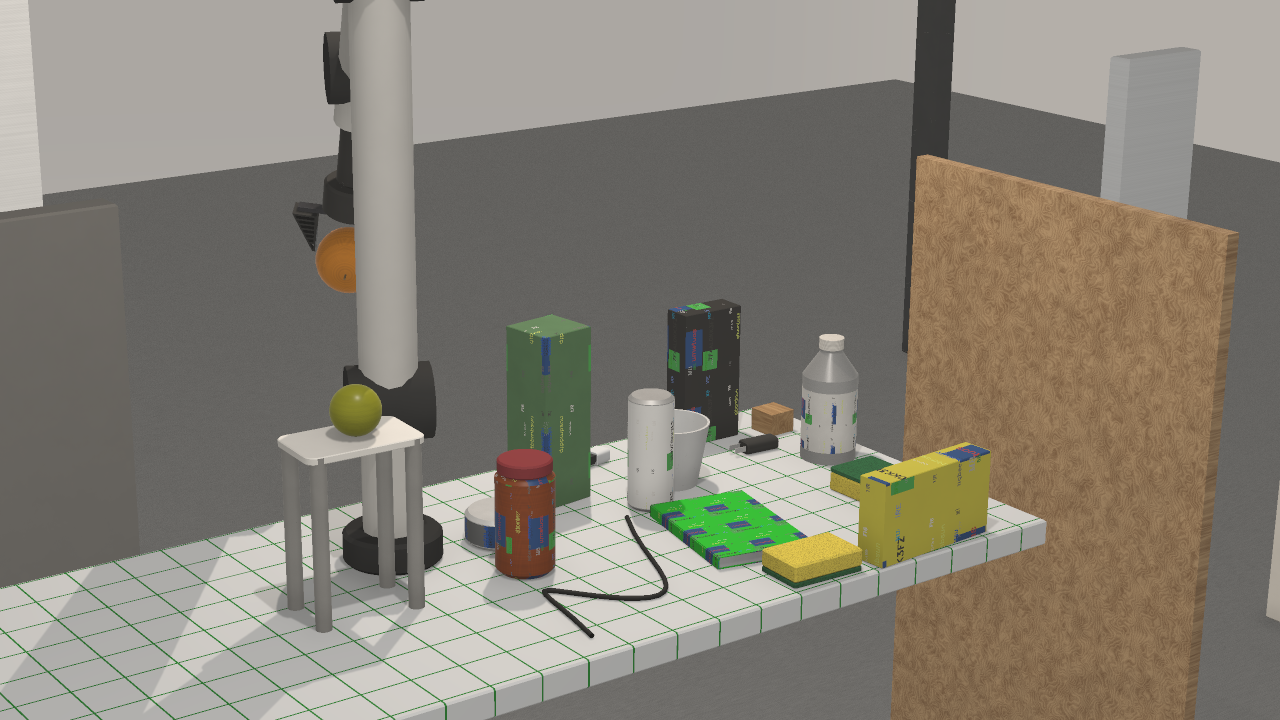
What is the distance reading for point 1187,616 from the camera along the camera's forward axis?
2715 millimetres

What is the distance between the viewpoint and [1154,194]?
5004 millimetres

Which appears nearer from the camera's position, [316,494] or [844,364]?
[316,494]

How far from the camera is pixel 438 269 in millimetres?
5964

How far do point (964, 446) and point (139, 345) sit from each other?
10.583 ft

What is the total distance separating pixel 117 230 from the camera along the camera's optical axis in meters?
3.526

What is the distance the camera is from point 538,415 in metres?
2.495

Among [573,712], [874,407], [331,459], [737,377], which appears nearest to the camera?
[331,459]

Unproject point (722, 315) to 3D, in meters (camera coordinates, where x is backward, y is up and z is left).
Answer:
(-2.712, 0.055, -0.101)

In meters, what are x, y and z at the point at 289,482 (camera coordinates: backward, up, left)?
(-2.209, -0.122, 0.350)

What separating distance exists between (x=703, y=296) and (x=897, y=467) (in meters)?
3.356

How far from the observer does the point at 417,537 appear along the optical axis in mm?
2233

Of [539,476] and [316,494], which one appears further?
[539,476]

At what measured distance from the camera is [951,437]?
9.848 feet

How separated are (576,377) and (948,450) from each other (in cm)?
42.6

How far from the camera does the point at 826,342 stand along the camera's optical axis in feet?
8.692

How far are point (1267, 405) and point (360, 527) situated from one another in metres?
3.059

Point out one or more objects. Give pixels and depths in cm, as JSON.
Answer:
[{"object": "jar", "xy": [524, 514], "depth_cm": 230.4}]
